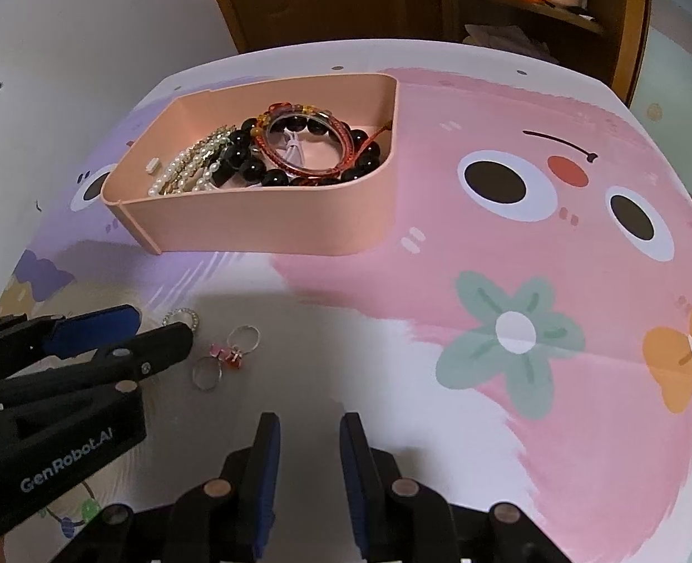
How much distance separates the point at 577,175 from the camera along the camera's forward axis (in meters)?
0.201

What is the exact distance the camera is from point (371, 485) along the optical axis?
76mm

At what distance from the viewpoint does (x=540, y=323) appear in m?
0.144

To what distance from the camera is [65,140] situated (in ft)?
1.891

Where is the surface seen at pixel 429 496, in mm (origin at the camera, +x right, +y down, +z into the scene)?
(23, 53, 72)

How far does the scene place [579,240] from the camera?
16.9cm

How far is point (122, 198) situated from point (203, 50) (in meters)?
1.247

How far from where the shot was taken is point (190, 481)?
0.118 m

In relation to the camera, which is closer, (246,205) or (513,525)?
(513,525)

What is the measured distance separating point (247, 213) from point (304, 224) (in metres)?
0.028

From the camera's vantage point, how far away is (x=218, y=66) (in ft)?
1.307

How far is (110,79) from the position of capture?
2.169 ft

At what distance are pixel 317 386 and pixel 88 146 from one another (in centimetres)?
92.5

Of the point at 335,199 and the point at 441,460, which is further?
the point at 335,199

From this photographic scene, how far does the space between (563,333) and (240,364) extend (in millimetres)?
156

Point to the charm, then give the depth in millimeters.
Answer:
[227,353], 151 millimeters

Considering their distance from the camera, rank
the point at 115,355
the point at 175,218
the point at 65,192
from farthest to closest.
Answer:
the point at 65,192, the point at 175,218, the point at 115,355

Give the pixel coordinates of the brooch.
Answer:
[182, 317]

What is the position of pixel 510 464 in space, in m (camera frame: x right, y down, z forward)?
(0.069, 0.070, 0.112)
